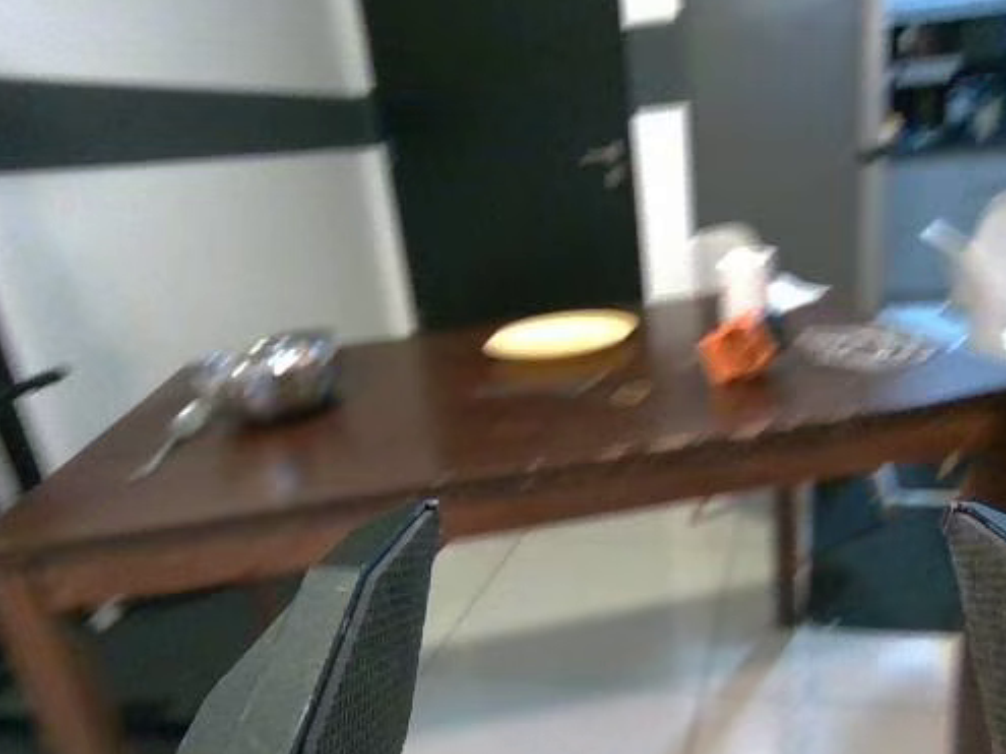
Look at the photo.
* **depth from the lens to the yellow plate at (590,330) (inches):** 44
